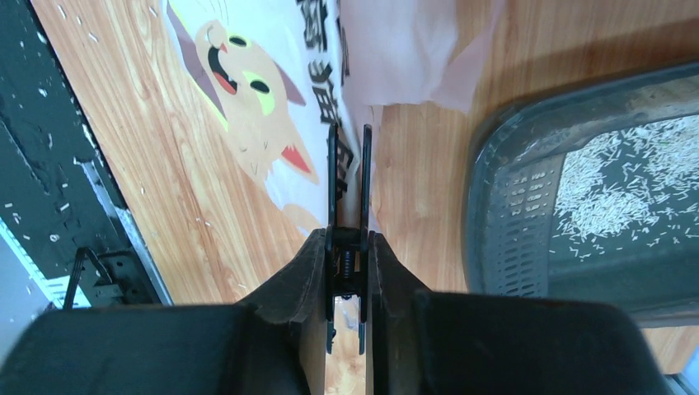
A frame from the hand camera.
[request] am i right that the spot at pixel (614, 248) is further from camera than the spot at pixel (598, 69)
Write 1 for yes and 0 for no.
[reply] 1
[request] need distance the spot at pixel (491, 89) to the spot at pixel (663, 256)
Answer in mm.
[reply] Roughly 311 millimetres.
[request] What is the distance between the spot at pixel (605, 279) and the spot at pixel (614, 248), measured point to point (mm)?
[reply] Roughly 37 millimetres.
